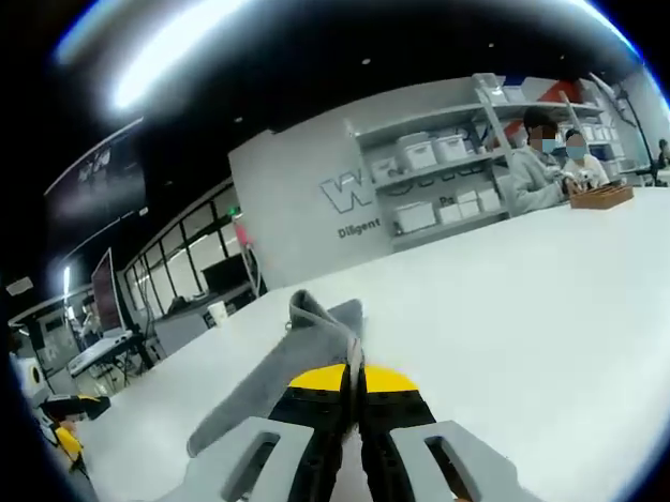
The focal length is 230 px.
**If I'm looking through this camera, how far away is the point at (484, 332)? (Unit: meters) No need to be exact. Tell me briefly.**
Depth: 0.2 m.

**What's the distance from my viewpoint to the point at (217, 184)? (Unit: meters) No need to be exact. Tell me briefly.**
Roughly 3.4 m from the viewpoint.

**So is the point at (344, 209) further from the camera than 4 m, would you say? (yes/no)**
no

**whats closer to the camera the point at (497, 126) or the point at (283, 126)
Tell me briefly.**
Closer: the point at (497, 126)

